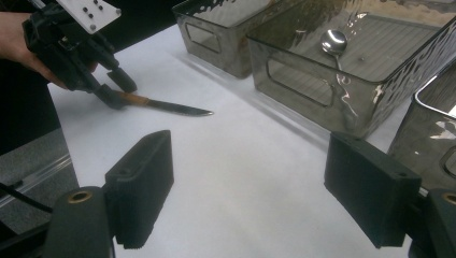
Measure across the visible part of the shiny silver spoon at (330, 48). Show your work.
Physical size: about 2.9 cm
Edges: (322, 46), (343, 51)
Size in pixels = sqrt((343 - 322)^2 + (51 - 46)^2) = 22 px
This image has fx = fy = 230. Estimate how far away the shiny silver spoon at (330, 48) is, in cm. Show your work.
Depth = focal length * physical size / size in pixels = 230 * 2.9 / 22 = 30.3 cm
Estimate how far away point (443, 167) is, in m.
0.163
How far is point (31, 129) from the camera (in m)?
1.243
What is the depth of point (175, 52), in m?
0.431
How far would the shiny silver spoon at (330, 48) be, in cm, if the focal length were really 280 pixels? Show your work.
Depth = focal length * physical size / size in pixels = 280 * 2.9 / 22 = 36.9 cm
